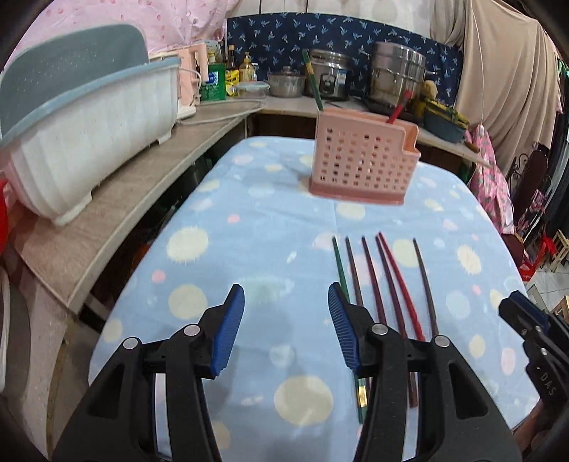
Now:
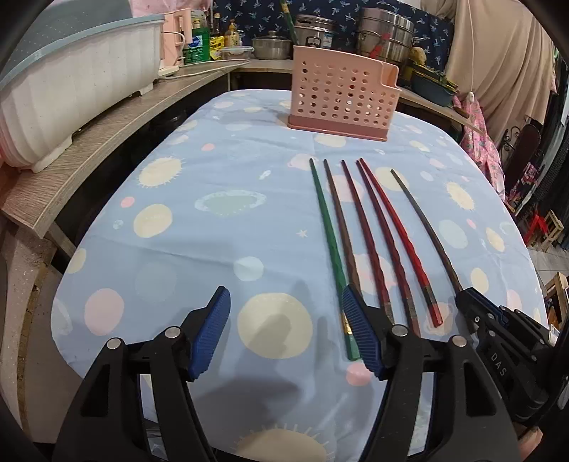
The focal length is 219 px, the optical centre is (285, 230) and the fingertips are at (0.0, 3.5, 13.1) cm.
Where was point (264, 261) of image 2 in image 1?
[295, 349]
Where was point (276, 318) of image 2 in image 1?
[303, 393]
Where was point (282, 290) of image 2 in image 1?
[309, 372]
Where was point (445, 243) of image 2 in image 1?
[449, 317]
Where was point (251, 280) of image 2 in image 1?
[284, 366]
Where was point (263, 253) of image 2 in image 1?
[294, 340]
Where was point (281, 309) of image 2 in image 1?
[308, 387]
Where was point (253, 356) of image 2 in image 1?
[279, 418]
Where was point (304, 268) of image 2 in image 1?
[328, 353]
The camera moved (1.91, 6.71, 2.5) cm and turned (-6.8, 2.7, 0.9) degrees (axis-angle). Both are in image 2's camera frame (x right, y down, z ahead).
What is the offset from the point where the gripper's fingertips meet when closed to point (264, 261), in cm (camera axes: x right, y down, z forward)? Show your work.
In image 1: (295, 349)
Lens distortion: too large to triangulate
Depth ~ 18.1 cm
Right of the camera = (x - centre x) * depth / focal length = (264 - 285) * 18.1 / 219 = -1.7 cm
Down from the camera = (y - centre y) * depth / focal length = (261 - 230) * 18.1 / 219 = 2.6 cm
From the fingertips = (right, down, depth) - fingertips = (-1.7, 2.6, 18.1) - (0.0, 3.5, 13.1) = (-1.7, -0.9, 5.0) cm
Would closing now pinch that exact spot? no
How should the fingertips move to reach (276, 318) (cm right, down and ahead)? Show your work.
In image 1: (303, 393)
Lens distortion: too large to triangulate
Depth ~ 15.1 cm
Right of the camera ~ -0.6 cm
Down from the camera ~ 6.4 cm
From the fingertips = (right, down, depth) - fingertips = (-0.6, 6.4, 15.1) - (0.0, 3.5, 13.1) = (-0.6, 2.9, 2.0) cm
Would closing now pinch that exact spot? no
